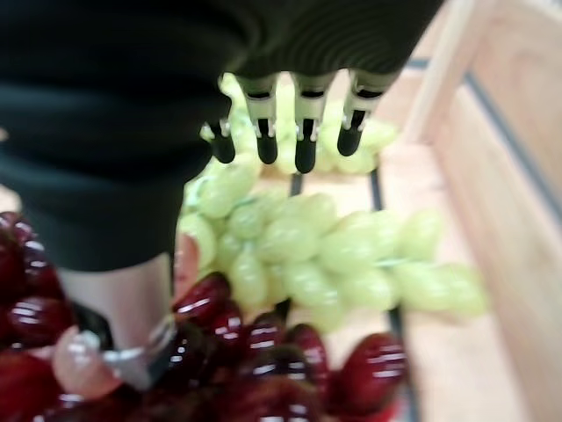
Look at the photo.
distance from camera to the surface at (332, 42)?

approximately 2.7 inches

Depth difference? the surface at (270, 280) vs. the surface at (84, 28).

approximately 4.9 inches

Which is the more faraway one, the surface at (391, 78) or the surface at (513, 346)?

the surface at (513, 346)

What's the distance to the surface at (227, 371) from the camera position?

approximately 4.3 inches

